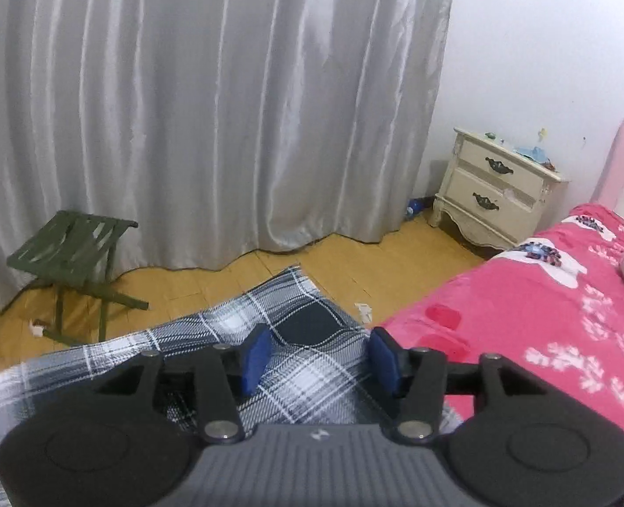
What's the additional depth of the cream nightstand at (496, 190) compared with the surface at (219, 197)? Use metres. Leave out the unit.
0.226

Please tell me the depth of the grey curtain at (184, 111) as seen from the camera. Use metres. Leave out the unit.
0.871

Please estimate how far the cream nightstand at (496, 190) lies from the green folding stool at (70, 260). Use metres. Leave out the unit.
1.603

Determine whether the green folding stool at (70, 260) is located at a distance greater than 1.2 meters from the camera.
No

Under 2 meters from the camera, the surface at (581, 217)?
Yes

Distance from camera: which is greater, the surface at (537, 194) or the surface at (503, 95)?
surface at (503, 95)

